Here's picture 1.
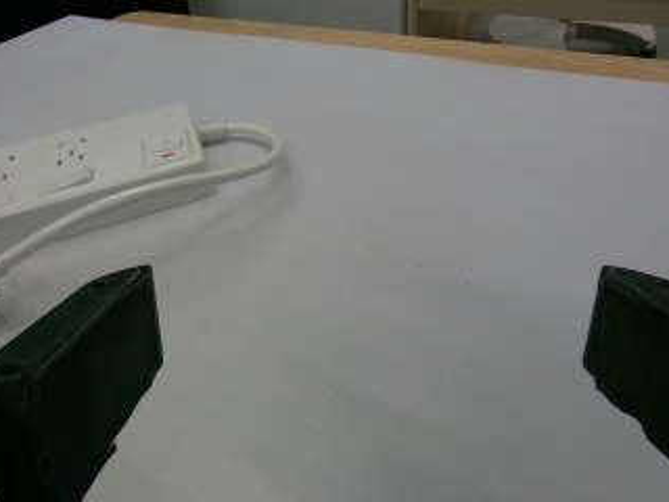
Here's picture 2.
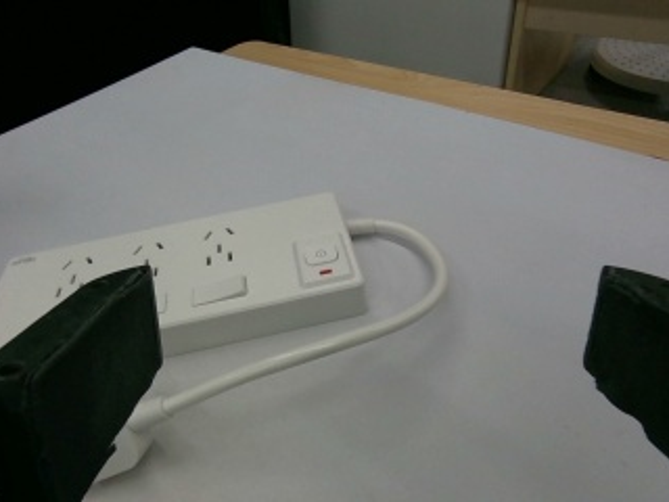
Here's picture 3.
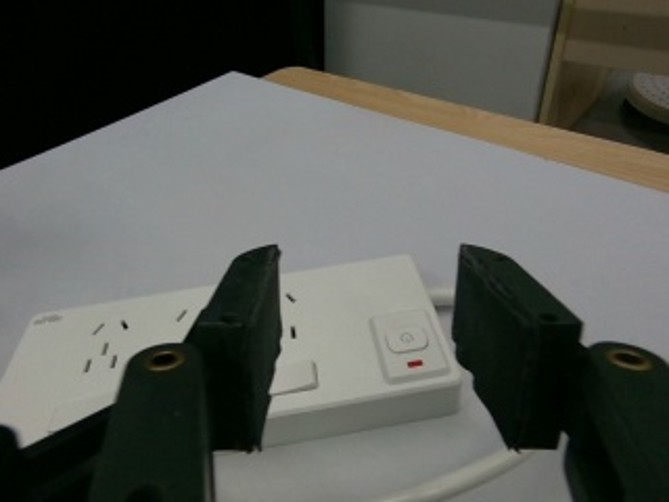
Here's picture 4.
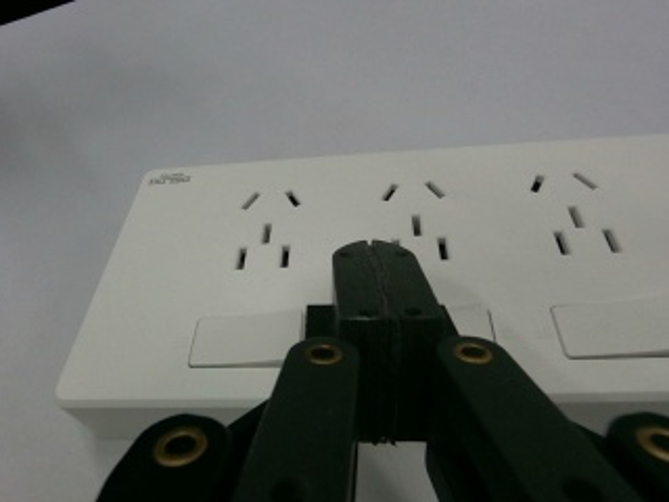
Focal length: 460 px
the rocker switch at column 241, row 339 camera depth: 0.111 m
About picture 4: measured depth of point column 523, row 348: 0.103 m
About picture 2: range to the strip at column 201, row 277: 0.253 m
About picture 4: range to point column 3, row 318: 0.155 m
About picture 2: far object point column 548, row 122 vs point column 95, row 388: Point column 548, row 122
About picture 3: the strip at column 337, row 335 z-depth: 0.215 m
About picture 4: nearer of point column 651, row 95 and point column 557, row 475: Point column 557, row 475
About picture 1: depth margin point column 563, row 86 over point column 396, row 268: 0.116 m
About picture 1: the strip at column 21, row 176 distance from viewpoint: 0.261 m
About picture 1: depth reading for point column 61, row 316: 0.072 m
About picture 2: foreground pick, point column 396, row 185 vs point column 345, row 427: Point column 345, row 427
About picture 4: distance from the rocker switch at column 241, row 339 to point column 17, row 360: 0.086 m
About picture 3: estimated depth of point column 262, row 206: 0.346 m
